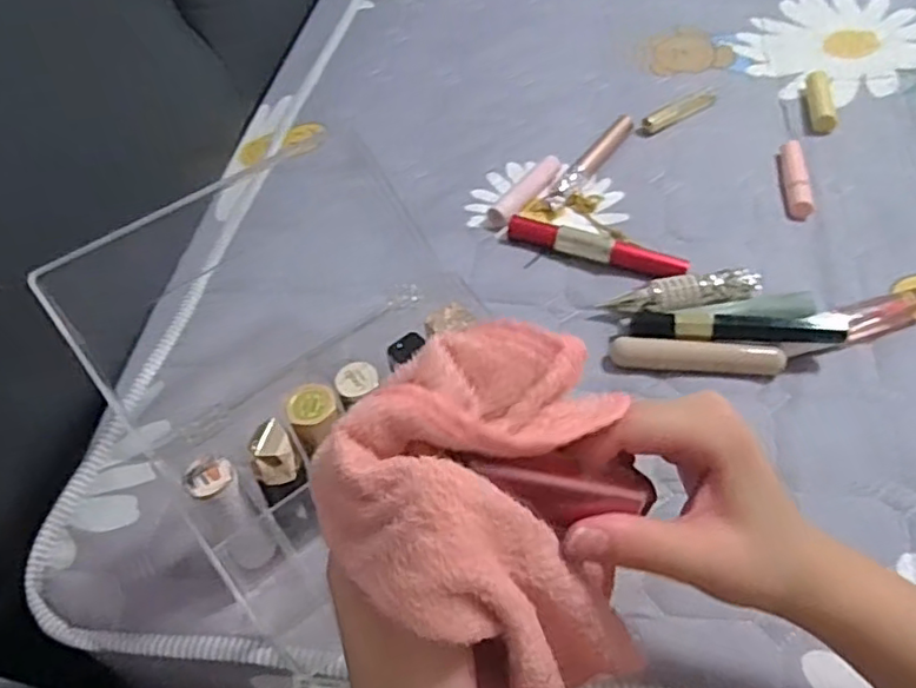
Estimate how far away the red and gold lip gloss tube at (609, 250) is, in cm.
51.5
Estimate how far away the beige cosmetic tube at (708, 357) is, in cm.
44.8
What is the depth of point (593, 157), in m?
0.579
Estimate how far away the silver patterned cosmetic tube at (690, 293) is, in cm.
48.5
